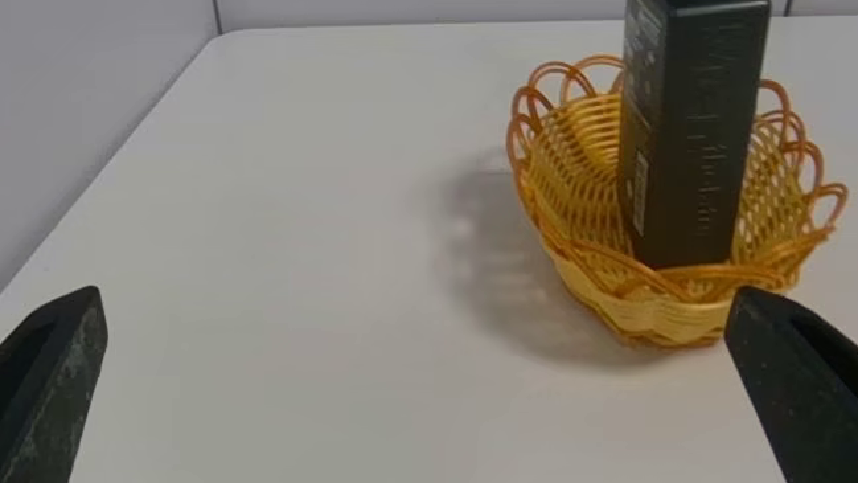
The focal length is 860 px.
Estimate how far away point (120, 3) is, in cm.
50.7
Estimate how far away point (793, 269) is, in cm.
28.9
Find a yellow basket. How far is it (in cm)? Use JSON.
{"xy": [663, 306], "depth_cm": 28.7}
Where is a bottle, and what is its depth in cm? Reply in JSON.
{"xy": [698, 8], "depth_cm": 27.1}
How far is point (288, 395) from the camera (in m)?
0.327
